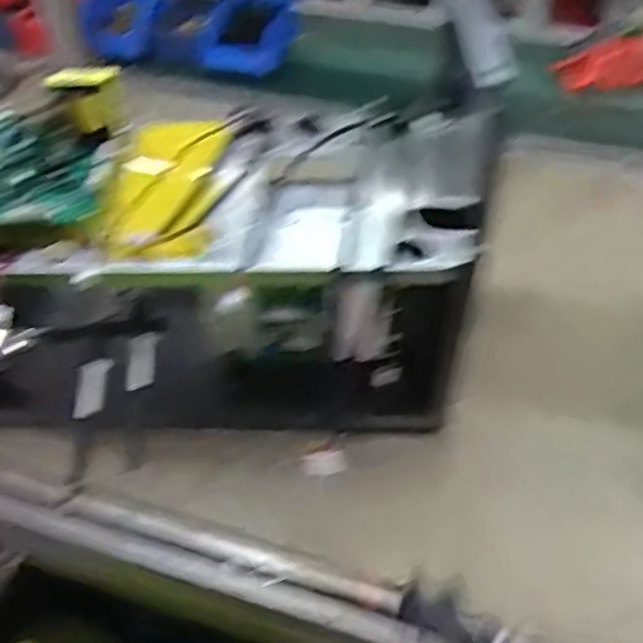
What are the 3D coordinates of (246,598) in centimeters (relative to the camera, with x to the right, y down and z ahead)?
(-5.6, 20.5, 55.0)

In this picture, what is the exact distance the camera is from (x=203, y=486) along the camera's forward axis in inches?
23.74

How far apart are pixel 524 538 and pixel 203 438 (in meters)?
0.273

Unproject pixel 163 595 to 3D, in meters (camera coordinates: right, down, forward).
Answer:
(-0.121, 0.211, 0.568)

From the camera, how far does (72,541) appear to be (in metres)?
0.566

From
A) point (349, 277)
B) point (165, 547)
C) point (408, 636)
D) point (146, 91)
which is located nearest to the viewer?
point (408, 636)

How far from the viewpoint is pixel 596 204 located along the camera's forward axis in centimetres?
87.5

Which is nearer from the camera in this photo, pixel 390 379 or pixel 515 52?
pixel 390 379

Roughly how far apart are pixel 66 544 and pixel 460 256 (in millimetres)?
370

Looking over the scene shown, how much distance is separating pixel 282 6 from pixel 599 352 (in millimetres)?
688

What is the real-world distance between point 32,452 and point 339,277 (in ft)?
0.967

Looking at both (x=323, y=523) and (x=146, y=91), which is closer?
(x=323, y=523)

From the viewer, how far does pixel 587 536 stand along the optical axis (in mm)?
596

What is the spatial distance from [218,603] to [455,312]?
284 millimetres

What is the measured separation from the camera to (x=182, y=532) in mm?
568

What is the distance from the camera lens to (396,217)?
54.2 centimetres

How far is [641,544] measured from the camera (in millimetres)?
587

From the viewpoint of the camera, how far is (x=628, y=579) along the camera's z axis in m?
0.577

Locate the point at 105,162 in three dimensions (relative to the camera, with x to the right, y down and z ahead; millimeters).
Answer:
(-163, -120, 550)

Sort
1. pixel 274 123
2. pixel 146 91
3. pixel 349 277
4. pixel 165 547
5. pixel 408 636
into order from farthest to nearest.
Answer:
1. pixel 146 91
2. pixel 274 123
3. pixel 165 547
4. pixel 349 277
5. pixel 408 636

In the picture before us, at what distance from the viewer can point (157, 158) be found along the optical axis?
1.862 feet

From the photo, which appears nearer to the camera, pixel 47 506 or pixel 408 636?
pixel 408 636

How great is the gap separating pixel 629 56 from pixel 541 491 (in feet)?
2.436
